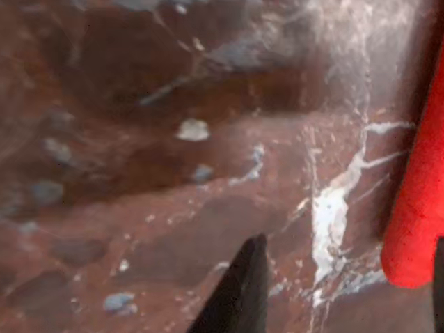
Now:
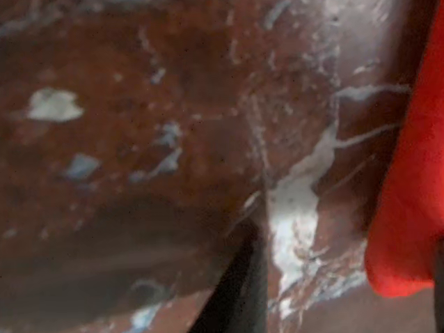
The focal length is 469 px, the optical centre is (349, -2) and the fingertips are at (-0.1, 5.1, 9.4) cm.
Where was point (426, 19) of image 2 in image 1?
[427, 78]
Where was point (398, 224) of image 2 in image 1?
[406, 226]
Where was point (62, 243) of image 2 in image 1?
[179, 228]
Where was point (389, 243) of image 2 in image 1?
[399, 241]
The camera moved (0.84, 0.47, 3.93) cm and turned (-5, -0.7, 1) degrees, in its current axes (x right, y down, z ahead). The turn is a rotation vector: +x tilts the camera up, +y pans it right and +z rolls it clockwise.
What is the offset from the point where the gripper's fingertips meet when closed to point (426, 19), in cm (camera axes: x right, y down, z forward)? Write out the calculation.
In image 1: (427, 78)
Lens distortion: small, but non-square pixels can throw off triangulation
Estimated depth ≈ 8.3 cm
Right of the camera = (x − centre x) × depth ÷ focal length = (426 − 349) × 8.3 ÷ 469 = 1.4 cm
Down from the camera = (y − centre y) × depth ÷ focal length = (19 − (-2)) × 8.3 ÷ 469 = 0.4 cm
Offset = (right, down, depth) − fingertips = (1.4, 0.4, 8.3) − (-0.1, 5.1, 9.4) = (1.5, -4.7, -1.1) cm
Between the fingers? no
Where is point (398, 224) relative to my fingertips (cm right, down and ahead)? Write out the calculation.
In image 1: (406, 226)
Lens distortion: small, but non-square pixels can throw off triangulation
Estimated depth ≈ 9.4 cm
Right of the camera ≈ 1.0 cm
Down from the camera ≈ 4.2 cm
Offset = (right, down, depth) − fingertips = (1.0, 4.2, 9.4) − (-0.1, 5.1, 9.4) = (1.1, -0.9, 0.0) cm
Between the fingers? yes
